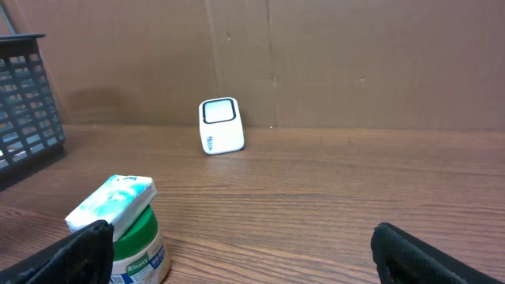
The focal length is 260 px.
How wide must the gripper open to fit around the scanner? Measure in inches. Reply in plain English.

3.6in

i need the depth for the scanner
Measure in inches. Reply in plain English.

Its depth is about 21.1in.

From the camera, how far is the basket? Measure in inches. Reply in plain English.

Depth: 20.9in.

